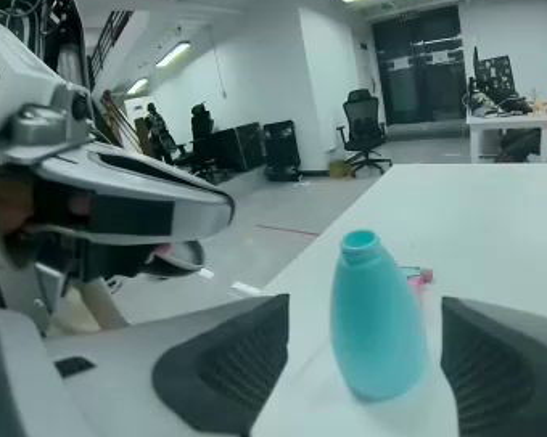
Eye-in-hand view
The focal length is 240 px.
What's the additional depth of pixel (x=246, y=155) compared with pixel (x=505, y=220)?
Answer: 368 cm
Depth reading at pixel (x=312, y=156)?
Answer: 357 cm
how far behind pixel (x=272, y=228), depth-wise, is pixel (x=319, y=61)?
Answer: 51 cm
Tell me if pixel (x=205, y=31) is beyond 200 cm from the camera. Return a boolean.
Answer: true
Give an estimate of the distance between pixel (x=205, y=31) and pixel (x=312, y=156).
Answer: 312 cm
